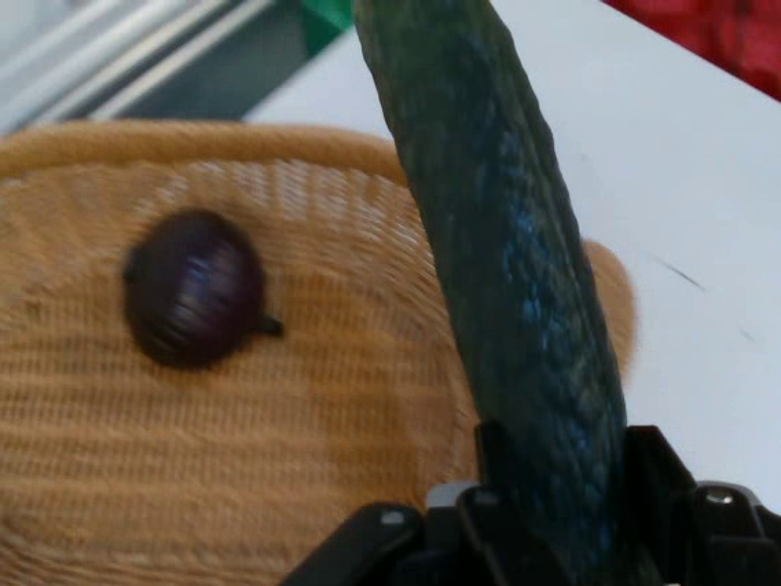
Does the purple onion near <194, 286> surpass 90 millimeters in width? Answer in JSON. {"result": false}
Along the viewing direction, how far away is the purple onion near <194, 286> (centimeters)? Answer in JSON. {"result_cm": 39.9}
